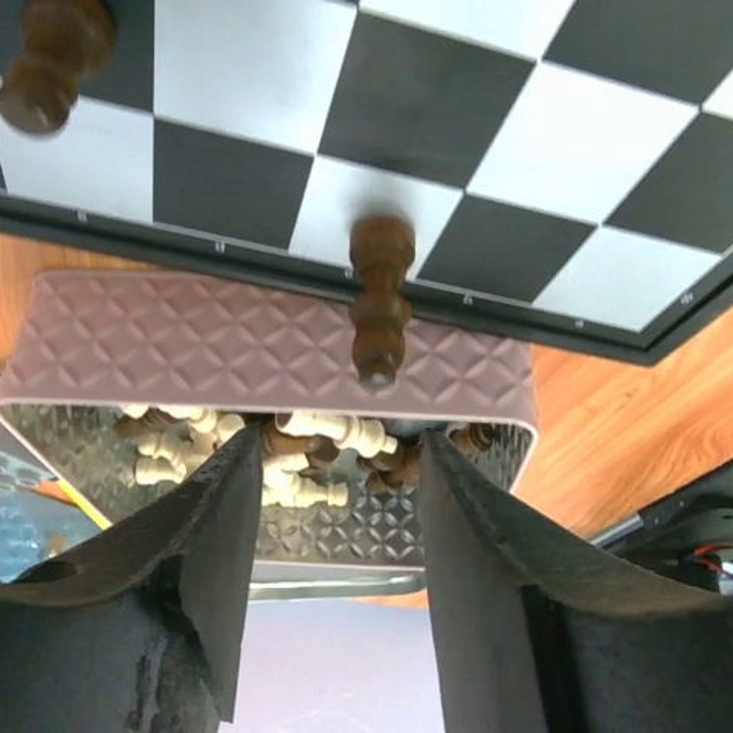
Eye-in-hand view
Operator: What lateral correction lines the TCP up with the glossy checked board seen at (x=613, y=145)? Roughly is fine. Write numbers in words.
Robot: Right two inches
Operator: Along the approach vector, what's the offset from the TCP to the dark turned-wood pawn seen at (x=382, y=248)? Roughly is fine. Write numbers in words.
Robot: Two inches
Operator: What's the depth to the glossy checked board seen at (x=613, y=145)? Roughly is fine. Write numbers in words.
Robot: Five inches
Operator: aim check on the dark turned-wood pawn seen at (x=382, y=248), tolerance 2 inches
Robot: Yes
